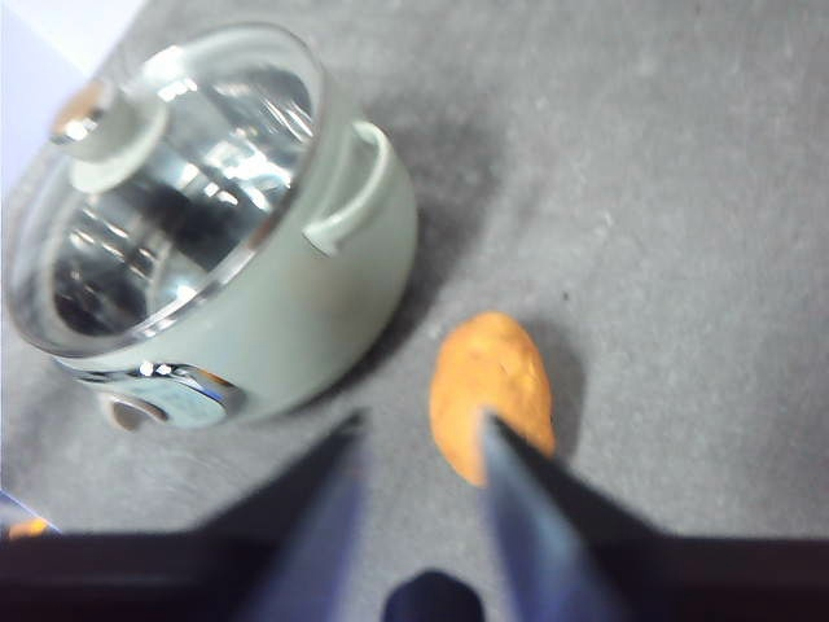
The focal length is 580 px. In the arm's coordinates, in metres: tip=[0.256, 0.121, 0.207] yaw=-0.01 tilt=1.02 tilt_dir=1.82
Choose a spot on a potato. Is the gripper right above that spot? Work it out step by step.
Potato: at (492, 386)
Where the gripper would land: (576, 574)
Error right in the picture: about -0.019 m
Error up in the picture: about 0.076 m
Picture right, in the arm's axes = (cos(yaw), sin(yaw)) = (cos(-0.01), sin(-0.01)) = (1.000, -0.010)
Picture up, in the arm's axes = (-sin(yaw), cos(yaw)) = (0.010, 1.000)
Move = error right * picture right + error up * picture up = -0.019 * (1.000, -0.010) + 0.076 * (0.010, 1.000) = (-0.018, 0.076) m
Goal = tip + move = (0.256, 0.121) + (-0.018, 0.076) = (0.238, 0.197) m
Distance to move = sqrt((-0.018)^2 + 0.076^2) = 0.078 m
Lined up (within 0.02 m)? 0.078 >= 0.02, so no
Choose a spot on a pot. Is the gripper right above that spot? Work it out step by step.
Pot: at (312, 312)
Where the gripper would land: (576, 574)
Error right in the picture: about -0.112 m
Error up in the picture: about 0.127 m
Picture right, in the arm's axes = (cos(yaw), sin(yaw)) = (cos(-0.01), sin(-0.01)) = (1.000, -0.010)
Picture up, in the arm's axes = (-sin(yaw), cos(yaw)) = (0.010, 1.000)
Move = error right * picture right + error up * picture up = -0.112 * (1.000, -0.010) + 0.127 * (0.010, 1.000) = (-0.111, 0.128) m
Goal = tip + move = (0.256, 0.121) + (-0.111, 0.128) = (0.145, 0.249) m
Distance to move = sqrt((-0.111)^2 + 0.128^2) = 0.169 m
Lined up (within 0.02 m)? 0.169 >= 0.02, so no
